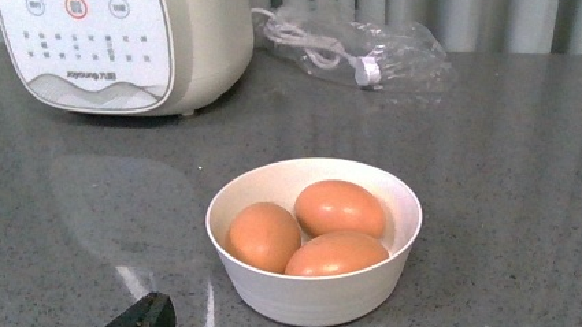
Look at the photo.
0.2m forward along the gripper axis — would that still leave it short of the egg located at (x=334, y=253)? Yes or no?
No.
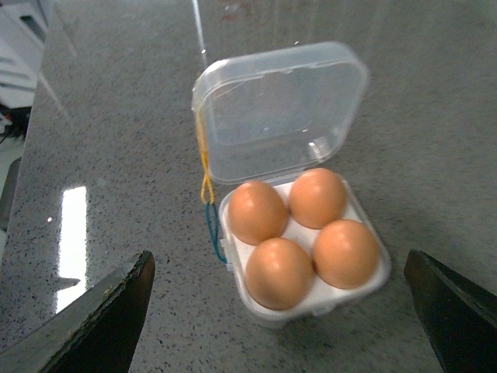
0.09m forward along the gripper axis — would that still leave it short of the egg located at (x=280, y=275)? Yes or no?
No.
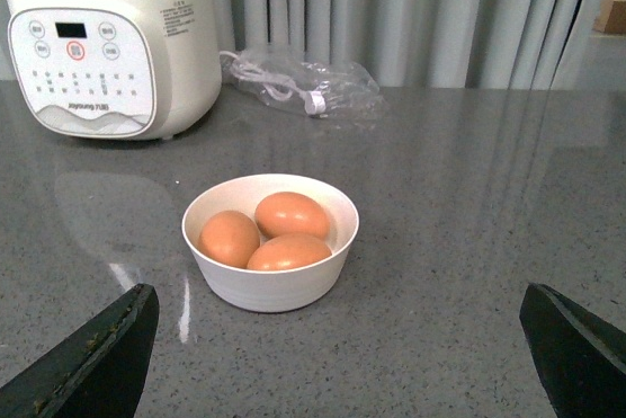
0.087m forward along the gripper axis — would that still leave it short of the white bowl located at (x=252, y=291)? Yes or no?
Yes.
